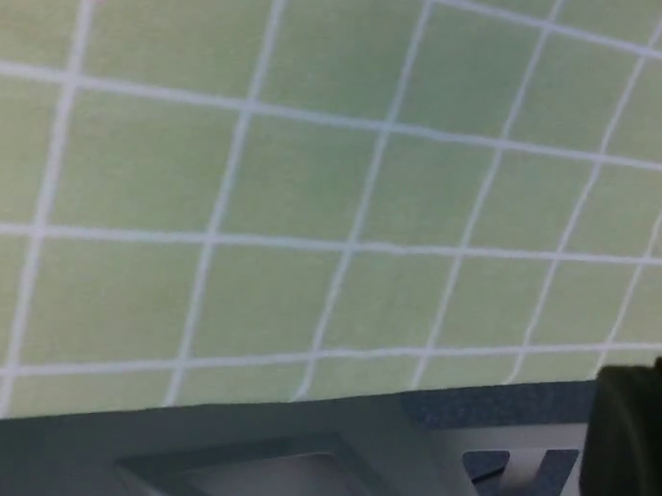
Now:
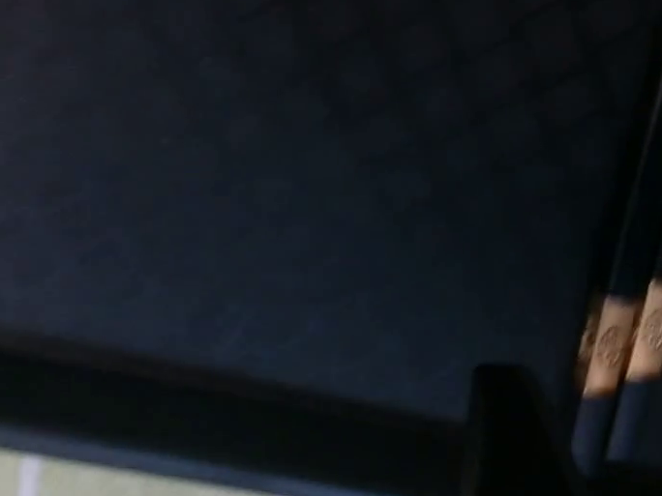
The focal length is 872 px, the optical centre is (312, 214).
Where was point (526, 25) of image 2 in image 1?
out of view
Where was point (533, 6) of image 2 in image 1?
out of view
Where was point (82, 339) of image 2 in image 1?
out of view
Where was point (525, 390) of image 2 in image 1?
on the gripper
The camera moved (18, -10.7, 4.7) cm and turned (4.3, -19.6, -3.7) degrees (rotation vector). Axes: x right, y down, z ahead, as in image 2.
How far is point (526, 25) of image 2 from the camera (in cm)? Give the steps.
In image 1: out of view, so can't triangulate
Depth ≈ 15.0 cm
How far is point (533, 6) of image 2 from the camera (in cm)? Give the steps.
In image 1: out of view, so can't triangulate
Depth ≈ 14.9 cm
